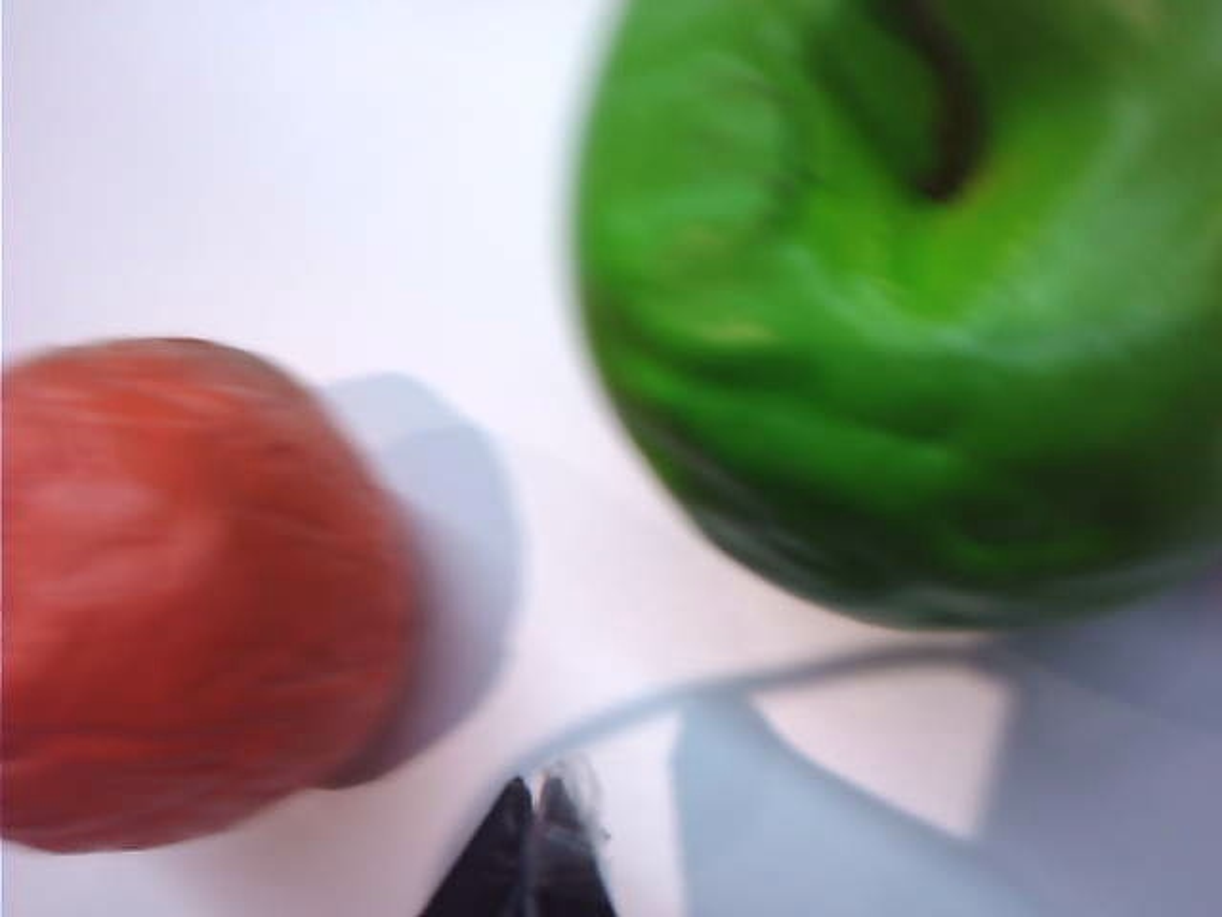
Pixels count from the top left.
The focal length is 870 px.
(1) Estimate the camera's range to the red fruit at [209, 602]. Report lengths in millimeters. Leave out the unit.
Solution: 101
